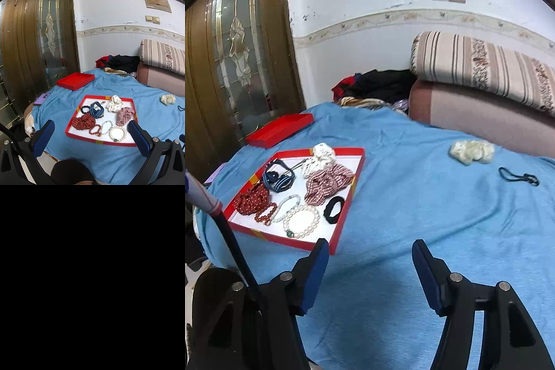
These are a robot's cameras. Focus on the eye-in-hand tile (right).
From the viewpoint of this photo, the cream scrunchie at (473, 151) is 37.7 cm away.
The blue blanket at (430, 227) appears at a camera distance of 25.7 cm.
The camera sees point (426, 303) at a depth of 16.7 cm.
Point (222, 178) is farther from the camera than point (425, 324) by 27.4 cm.
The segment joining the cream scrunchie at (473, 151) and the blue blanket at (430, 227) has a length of 25.4 cm.
